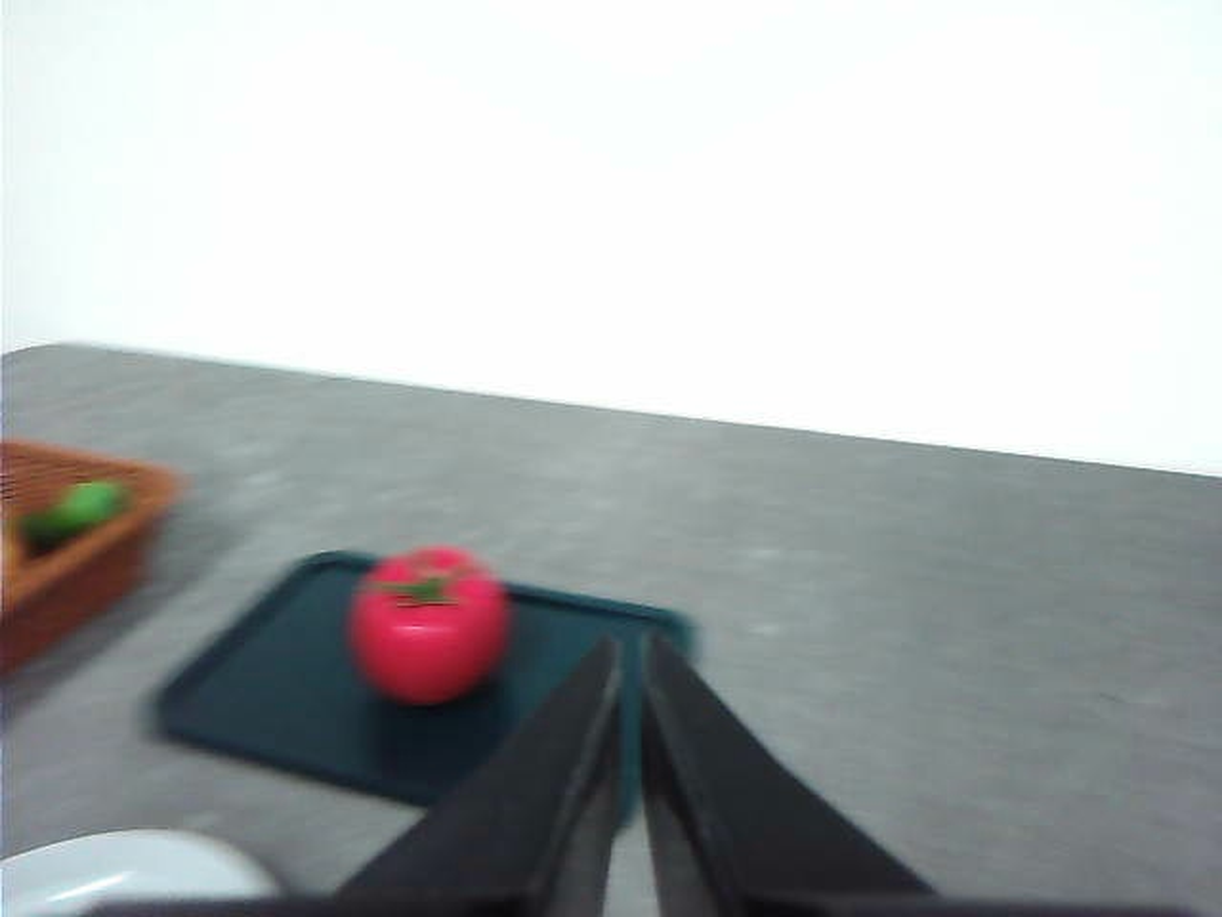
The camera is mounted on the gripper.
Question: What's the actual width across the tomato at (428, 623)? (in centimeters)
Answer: 8.3 centimeters

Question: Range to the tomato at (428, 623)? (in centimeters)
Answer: 42.8 centimeters

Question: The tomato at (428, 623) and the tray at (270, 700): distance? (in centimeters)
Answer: 10.8 centimeters

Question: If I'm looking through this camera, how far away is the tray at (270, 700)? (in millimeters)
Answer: 461 millimeters

